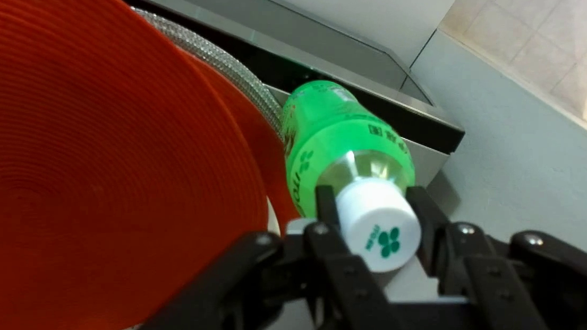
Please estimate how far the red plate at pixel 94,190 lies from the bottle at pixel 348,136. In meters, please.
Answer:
About 0.217 meters.
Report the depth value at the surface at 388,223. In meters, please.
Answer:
About 0.147 meters.
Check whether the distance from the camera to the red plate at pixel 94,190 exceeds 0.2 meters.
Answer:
Yes.
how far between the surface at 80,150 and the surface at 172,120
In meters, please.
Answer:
About 0.076 meters.
